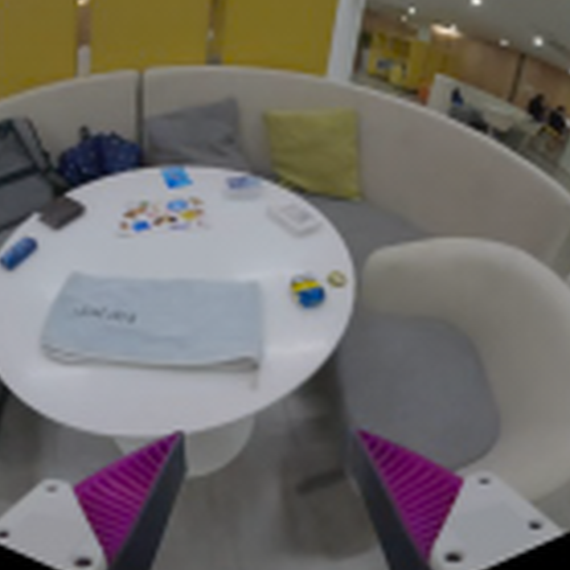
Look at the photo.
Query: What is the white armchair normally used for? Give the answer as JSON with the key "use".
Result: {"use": "sitting on"}
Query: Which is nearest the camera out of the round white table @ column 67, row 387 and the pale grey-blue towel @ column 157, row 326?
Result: the round white table
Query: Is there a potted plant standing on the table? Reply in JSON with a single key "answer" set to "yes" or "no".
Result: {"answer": "no"}
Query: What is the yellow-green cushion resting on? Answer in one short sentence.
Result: It is resting on the curved bench seat, against the backrest.
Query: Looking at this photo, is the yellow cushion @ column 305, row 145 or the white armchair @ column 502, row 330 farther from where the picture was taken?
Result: the yellow cushion
